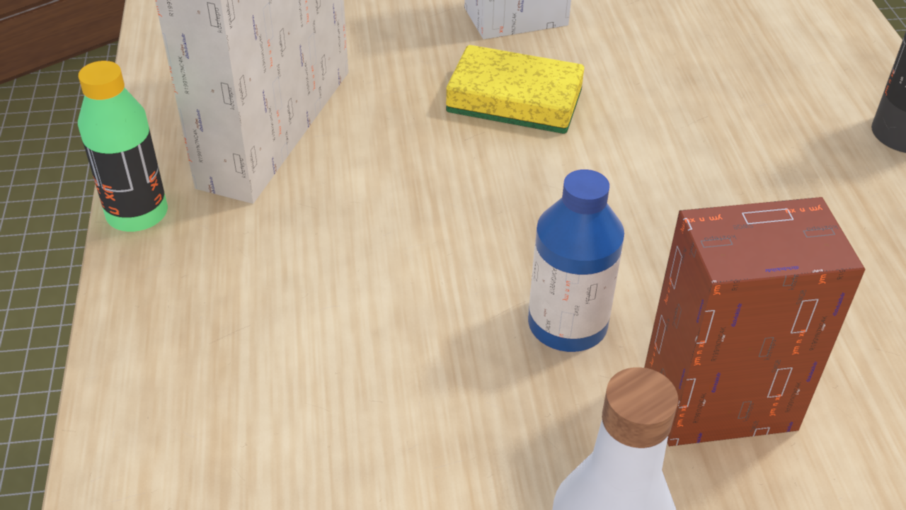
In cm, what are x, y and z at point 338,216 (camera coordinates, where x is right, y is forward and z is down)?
(-9.3, 85.8, -3.1)

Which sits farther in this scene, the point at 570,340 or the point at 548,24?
the point at 548,24

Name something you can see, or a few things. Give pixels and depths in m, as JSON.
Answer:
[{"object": "sponge", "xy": [515, 88], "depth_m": 0.938}]

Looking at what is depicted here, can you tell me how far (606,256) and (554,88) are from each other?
0.931 ft

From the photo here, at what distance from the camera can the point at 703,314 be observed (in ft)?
2.007

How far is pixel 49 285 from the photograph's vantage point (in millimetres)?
1983

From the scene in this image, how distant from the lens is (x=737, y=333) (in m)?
0.627

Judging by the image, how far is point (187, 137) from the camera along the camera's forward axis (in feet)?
2.754

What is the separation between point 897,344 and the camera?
769 millimetres

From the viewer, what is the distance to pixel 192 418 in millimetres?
714

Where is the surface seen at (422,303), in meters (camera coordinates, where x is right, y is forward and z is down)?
(-0.023, 0.792, 0.036)

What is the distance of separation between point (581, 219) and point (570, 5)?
46.6 centimetres

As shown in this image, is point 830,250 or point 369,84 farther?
point 369,84

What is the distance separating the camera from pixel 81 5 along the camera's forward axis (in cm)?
243.3

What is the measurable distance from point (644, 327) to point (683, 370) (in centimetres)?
12.2

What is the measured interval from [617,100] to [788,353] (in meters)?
0.387

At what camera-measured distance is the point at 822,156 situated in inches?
36.26

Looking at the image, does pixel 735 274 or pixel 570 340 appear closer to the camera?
pixel 735 274
